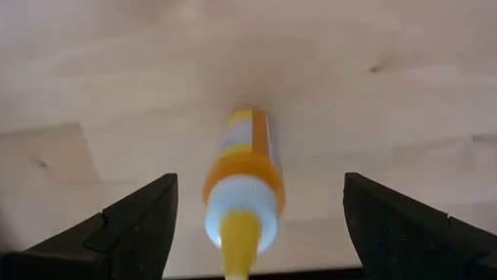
How far is the small bottle @ (x=244, y=195) beyond where the jaws currently end, along the gripper axis in cm? Digits only.
0.9
Along the gripper frame's vertical axis, how far is the small bottle @ (x=244, y=195) from where the gripper points in cm? Digits only. Positive means down.
0.9
Side offset from my fingertips to the small bottle @ (x=244, y=195) in cm? Digits only. Positive means right.
-0.1
